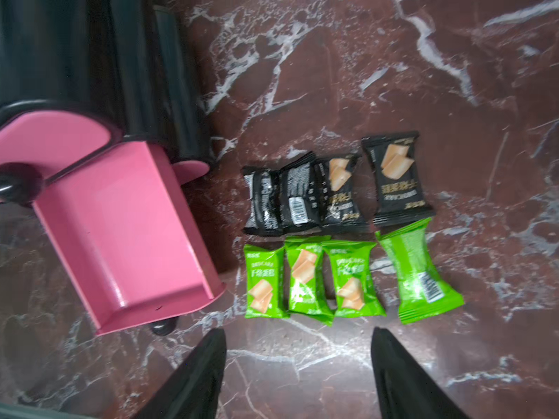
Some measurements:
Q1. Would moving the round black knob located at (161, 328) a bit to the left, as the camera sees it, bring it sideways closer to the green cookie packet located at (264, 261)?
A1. No.

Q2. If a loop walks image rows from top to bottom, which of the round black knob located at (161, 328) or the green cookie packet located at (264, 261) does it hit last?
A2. The round black knob.

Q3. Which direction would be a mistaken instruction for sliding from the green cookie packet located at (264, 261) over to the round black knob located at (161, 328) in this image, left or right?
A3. Right.

